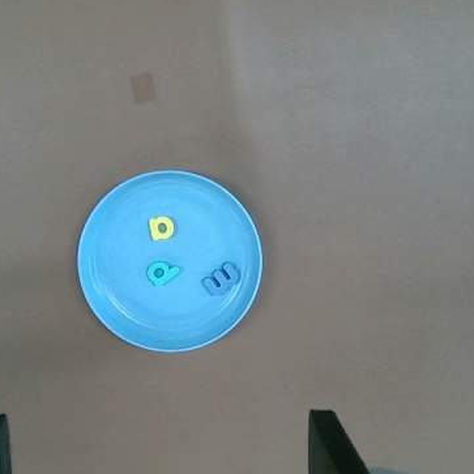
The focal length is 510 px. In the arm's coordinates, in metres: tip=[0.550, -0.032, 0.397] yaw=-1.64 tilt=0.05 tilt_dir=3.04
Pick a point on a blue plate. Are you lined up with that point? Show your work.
Blue plate: pixel (170, 247)
Spot straight below the gripper: (184, 237)
Error right in the picture ≈ -0.016 m
Error up in the picture ≈ -0.011 m
Picture right, in the arm's axes = (cos(yaw), sin(yaw)) = (cos(-1.64), sin(-1.64)) = (-0.069, -0.998)
Picture up, in the arm's axes = (-sin(yaw), cos(yaw)) = (0.998, -0.069)
Move = error right × picture right + error up × picture up = -0.016 × (-0.069, -0.998) + (-0.011) × (0.998, -0.069) = (-0.010, 0.017) m
New position = tip + move = (0.550, -0.032) + (-0.010, 0.017) = (0.540, -0.015) m
Distance to move = √((-0.010)² + 0.017²) = 0.01972 m
Lined up (within 0.02 m)? 0.01972 < 0.02, so yes
